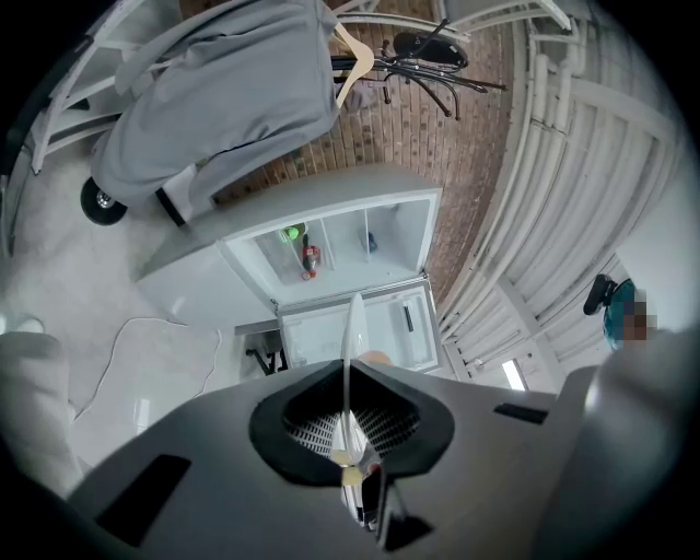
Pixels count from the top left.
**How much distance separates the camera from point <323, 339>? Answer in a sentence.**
Point <323, 339> sits about 74 cm away.

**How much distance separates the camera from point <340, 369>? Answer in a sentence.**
Point <340, 369> sits about 10 cm away.

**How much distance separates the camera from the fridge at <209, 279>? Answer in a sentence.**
The fridge at <209, 279> sits about 54 cm away.

